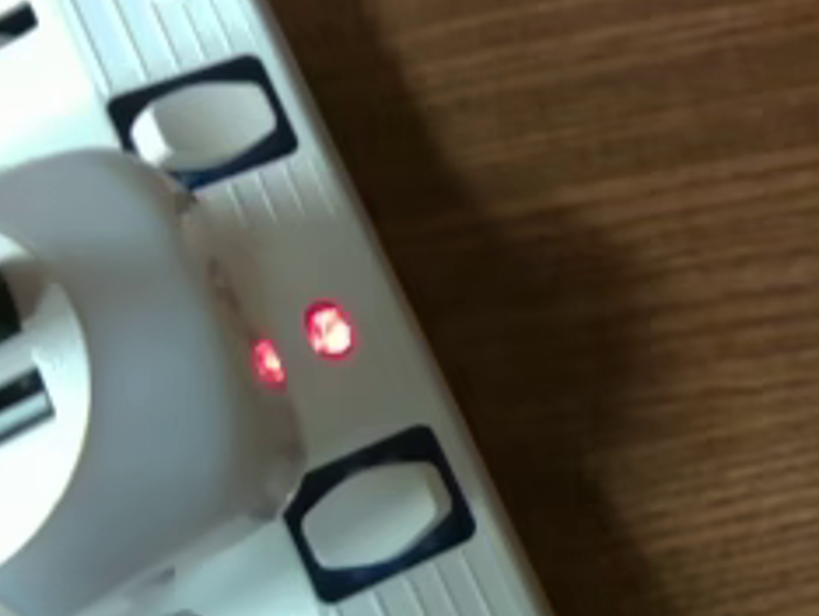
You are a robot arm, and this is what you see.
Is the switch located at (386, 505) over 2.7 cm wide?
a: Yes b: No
b
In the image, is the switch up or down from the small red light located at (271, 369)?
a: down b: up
a
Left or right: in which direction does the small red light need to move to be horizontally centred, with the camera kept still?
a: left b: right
b
